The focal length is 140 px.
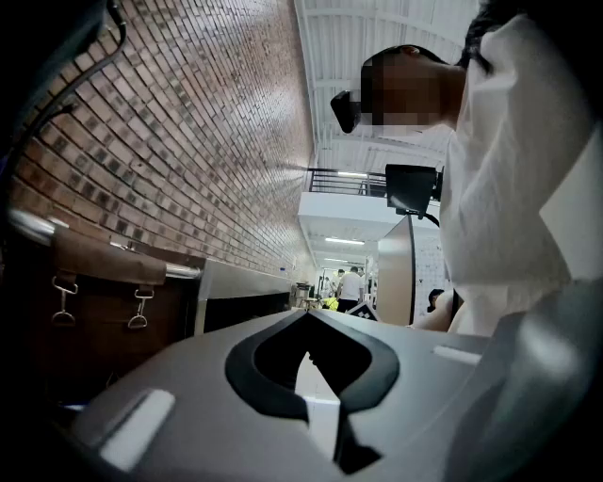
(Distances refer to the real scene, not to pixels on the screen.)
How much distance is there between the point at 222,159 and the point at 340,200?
242.1cm

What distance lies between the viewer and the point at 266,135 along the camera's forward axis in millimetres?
1258

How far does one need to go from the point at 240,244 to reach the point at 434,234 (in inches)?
130.51

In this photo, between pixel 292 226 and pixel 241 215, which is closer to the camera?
pixel 241 215

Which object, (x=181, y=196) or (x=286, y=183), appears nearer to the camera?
(x=181, y=196)

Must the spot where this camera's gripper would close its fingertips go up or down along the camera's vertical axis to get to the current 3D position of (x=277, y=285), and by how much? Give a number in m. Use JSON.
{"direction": "down", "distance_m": 0.183}

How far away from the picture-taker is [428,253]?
178.6 cm

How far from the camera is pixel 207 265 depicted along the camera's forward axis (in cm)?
24.9

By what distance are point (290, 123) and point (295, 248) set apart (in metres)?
2.243

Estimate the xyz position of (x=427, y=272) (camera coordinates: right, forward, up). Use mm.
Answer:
(1827, 1692, -493)

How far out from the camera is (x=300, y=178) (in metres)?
2.705

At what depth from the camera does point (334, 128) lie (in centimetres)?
341.1

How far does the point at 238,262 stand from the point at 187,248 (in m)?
0.518

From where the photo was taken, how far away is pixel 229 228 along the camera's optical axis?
974 millimetres

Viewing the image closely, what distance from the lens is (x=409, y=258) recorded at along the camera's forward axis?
3.578 feet

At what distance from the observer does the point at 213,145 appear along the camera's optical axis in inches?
27.03

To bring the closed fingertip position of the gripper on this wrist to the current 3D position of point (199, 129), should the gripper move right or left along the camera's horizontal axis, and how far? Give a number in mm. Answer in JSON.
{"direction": "left", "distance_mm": 581}

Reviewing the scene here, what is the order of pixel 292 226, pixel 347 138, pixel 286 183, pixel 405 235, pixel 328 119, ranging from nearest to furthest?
pixel 405 235
pixel 286 183
pixel 292 226
pixel 328 119
pixel 347 138

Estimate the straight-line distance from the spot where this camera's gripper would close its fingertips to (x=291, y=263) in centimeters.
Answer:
271.0

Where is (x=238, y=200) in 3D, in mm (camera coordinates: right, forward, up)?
(-509, 1038, 302)

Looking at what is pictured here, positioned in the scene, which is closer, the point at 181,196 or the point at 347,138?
the point at 181,196

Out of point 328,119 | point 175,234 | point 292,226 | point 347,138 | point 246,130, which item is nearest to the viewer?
point 175,234

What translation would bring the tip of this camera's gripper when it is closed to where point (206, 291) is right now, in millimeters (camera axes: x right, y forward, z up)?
(-203, 135, -52)

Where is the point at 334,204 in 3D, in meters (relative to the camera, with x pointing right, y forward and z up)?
(0.634, 2.816, 0.707)

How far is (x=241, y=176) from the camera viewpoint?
1022 mm

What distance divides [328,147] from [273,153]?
128.46 inches

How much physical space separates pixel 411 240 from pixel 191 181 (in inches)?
65.59
